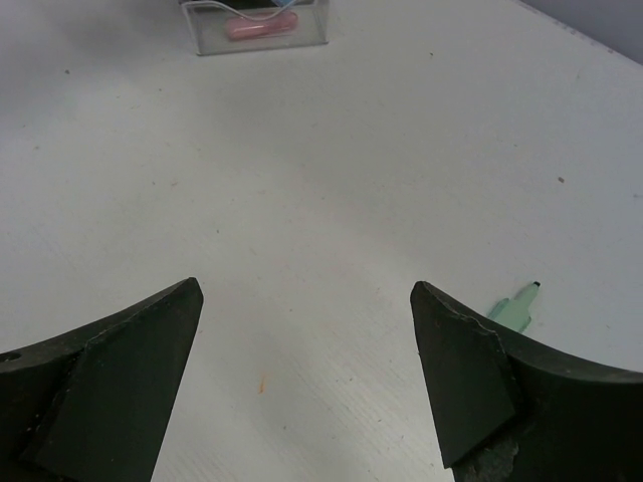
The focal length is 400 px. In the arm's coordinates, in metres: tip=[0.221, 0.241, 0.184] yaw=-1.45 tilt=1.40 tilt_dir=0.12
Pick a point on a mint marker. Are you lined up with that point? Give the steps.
Mint marker: pixel (511, 307)
Where the gripper would land, going straight down: (304, 377)
Offset right in the picture ≈ 0.164 m
Offset up in the picture ≈ 0.055 m
Picture right, in the arm's axes = (cos(yaw), sin(yaw)) = (cos(-1.45), sin(-1.45)) = (0.121, -0.993)
Picture up, in the arm's axes = (-sin(yaw), cos(yaw)) = (0.993, 0.121)
Move = offset right · picture right + offset up · picture up = 0.164 · (0.121, -0.993) + 0.055 · (0.993, 0.121) = (0.074, -0.156) m
Goal = tip + move = (0.221, 0.241) + (0.074, -0.156) = (0.295, 0.085) m
Length of the move = √(0.074² + (-0.156)²) = 0.173 m
Lined up (within 0.02 m)? 0.173 ≥ 0.02, so no
